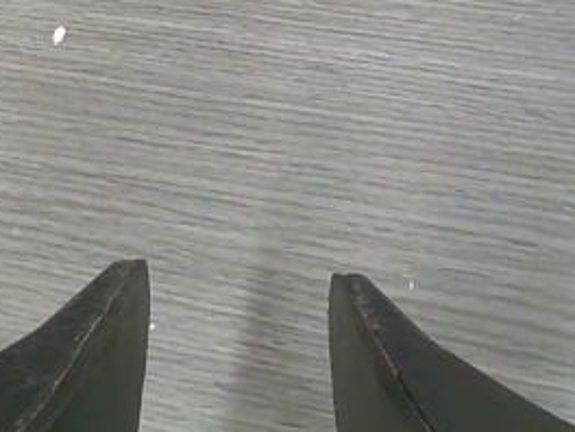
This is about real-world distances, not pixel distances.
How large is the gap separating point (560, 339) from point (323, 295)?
0.216 feet

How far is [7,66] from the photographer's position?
0.266 m

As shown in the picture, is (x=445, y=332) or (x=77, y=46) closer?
(x=445, y=332)

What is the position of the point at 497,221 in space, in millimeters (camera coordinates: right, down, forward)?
(59, 1, 243)

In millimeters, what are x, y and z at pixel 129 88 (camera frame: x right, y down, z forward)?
(-49, -39, 261)

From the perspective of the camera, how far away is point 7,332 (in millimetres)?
255

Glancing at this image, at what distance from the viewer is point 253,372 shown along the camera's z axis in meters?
0.245

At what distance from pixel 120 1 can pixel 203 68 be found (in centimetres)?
3.6

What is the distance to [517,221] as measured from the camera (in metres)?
0.242

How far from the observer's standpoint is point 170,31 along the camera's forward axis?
0.262 metres

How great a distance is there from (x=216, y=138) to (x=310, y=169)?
30mm

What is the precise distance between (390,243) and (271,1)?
0.082 meters

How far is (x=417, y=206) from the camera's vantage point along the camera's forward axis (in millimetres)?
246

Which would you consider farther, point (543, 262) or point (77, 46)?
point (77, 46)

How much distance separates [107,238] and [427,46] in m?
0.111

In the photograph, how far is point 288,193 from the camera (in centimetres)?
25.1

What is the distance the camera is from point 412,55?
0.825 feet

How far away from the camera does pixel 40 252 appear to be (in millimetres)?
257

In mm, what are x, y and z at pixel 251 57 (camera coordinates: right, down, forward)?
(-11, -48, 257)

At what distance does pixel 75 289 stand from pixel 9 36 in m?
0.084
